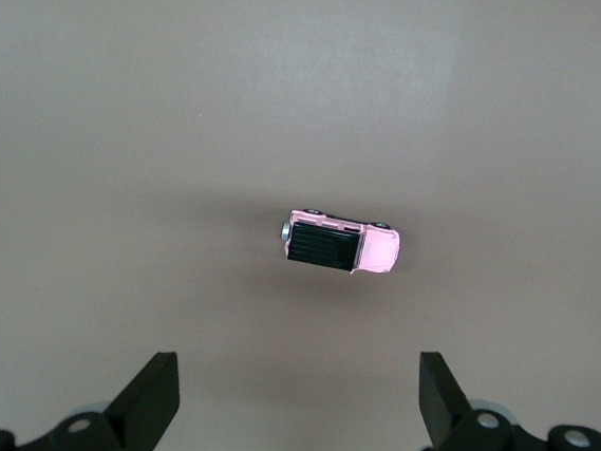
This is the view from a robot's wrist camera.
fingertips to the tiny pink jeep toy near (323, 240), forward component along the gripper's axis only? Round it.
27 cm.
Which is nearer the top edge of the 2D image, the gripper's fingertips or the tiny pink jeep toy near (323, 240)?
The tiny pink jeep toy near (323, 240).
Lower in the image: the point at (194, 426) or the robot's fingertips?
The point at (194, 426).
